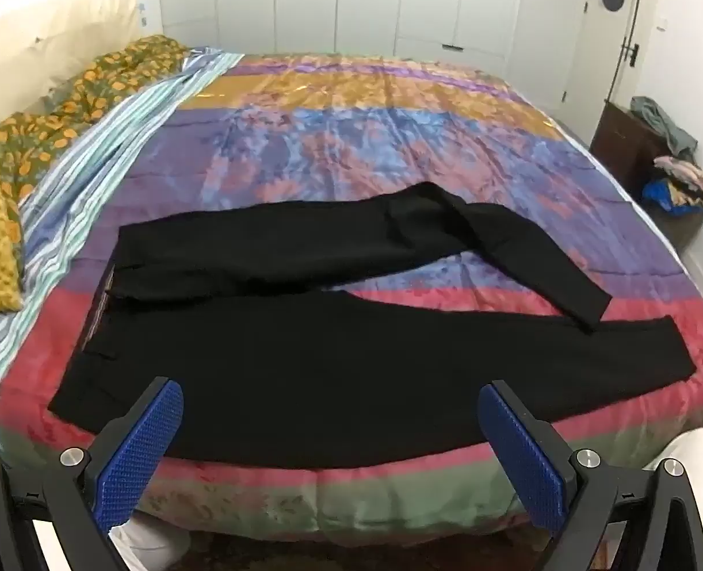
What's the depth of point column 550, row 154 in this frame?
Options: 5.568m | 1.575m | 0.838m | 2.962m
0.838m
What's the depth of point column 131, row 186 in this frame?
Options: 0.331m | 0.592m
0.592m
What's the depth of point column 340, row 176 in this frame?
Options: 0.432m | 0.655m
0.655m
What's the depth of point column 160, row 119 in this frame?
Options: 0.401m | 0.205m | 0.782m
0.782m
